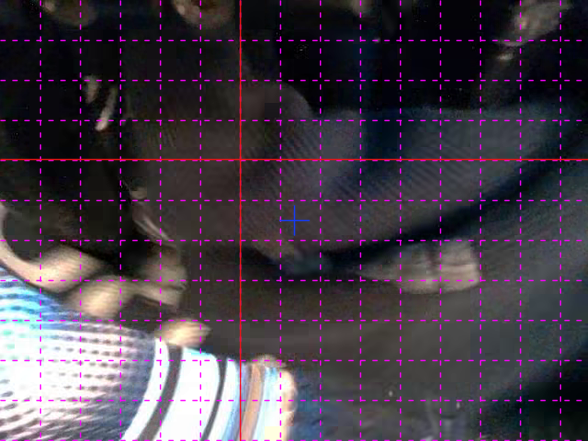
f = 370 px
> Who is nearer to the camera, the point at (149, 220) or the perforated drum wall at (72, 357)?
the point at (149, 220)
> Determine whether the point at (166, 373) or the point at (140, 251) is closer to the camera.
the point at (140, 251)
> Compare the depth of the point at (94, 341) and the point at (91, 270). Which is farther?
the point at (94, 341)
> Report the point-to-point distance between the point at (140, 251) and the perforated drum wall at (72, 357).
426mm
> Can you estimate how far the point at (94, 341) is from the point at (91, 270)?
422mm
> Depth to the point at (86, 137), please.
65mm
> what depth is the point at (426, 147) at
55mm
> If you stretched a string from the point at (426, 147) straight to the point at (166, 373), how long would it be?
459mm
